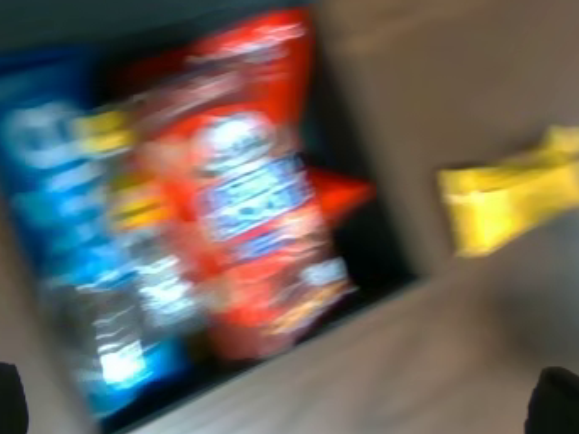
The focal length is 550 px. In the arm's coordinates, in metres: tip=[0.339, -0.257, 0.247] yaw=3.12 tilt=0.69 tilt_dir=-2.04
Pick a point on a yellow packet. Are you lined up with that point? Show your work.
Yellow packet: pixel (502, 198)
Going straight down, the gripper lands at: (145, 324)
Offset right in the picture ≈ 0.259 m
Offset up in the picture ≈ 0.085 m
Picture right, in the arm's axes = (cos(yaw), sin(yaw)) = (cos(3.12), sin(3.12)) = (-1.000, 0.022)
Picture up, in the arm's axes = (-sin(yaw), cos(yaw)) = (-0.022, -1.000)
Move = offset right × picture right + offset up × picture up = 0.259 × (-1.000, 0.022) + 0.085 × (-0.022, -1.000) = (-0.261, -0.079) m
Target = tip + move = (0.339, -0.257) + (-0.261, -0.079) = (0.078, -0.336) m
Distance to move = √((-0.261)² + (-0.079)²) = 0.273 m
Lined up (within 0.02 m)? 0.273 ≥ 0.02, so no
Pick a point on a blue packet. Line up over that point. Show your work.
Blue packet: pixel (19, 88)
Going straight down, the gripper lands at: (145, 324)
Offset right in the picture ≈ -0.062 m
Offset up in the picture ≈ 0.107 m
Picture right, in the arm's axes = (cos(yaw), sin(yaw)) = (cos(3.12), sin(3.12)) = (-1.000, 0.022)
Picture up, in the arm's axes = (-sin(yaw), cos(yaw)) = (-0.022, -1.000)
Move = offset right × picture right + offset up × picture up = -0.062 × (-1.000, 0.022) + 0.107 × (-0.022, -1.000) = (0.060, -0.108) m
Target = tip + move = (0.339, -0.257) + (0.060, -0.108) = (0.399, -0.365) m
Distance to move = √(0.060² + (-0.108)²) = 0.124 m
Lined up before moving (within 0.02 m)? 0.124 ≥ 0.02, so no
